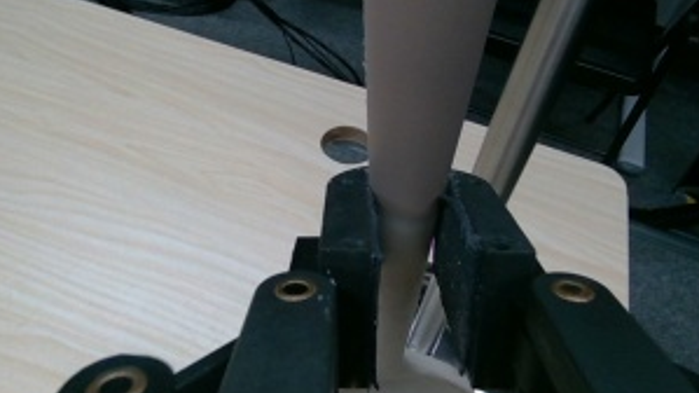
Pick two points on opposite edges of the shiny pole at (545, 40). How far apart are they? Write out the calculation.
Real size ≈ 1.3 cm
Edge pixels: (526, 33), (567, 49)
Size in pixels = √((567 - 526)² + (49 - 33)²) = 44 px
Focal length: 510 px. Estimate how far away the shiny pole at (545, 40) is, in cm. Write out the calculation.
Distance from the camera = focal length × real size / size in pixels = 510 × 1.3 / 44 = 15.1 cm
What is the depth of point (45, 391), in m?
0.300
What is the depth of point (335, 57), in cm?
170.9
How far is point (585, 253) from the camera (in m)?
0.422
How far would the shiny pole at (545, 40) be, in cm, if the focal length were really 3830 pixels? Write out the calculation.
Distance from the camera = focal length × real size / size in pixels = 3830 × 1.3 / 44 = 113.2 cm
